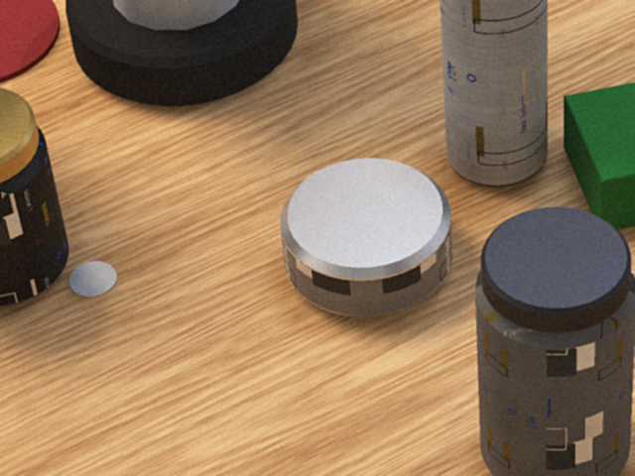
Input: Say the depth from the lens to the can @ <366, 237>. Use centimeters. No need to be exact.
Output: about 107 centimetres
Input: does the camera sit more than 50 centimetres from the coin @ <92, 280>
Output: yes
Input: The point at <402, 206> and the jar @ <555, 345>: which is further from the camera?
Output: the point at <402, 206>
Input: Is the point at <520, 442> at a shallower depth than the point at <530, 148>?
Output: yes
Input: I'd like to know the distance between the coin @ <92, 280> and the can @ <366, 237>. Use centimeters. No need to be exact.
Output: about 15 centimetres
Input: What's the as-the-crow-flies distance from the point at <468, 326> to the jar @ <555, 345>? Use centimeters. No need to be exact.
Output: about 16 centimetres
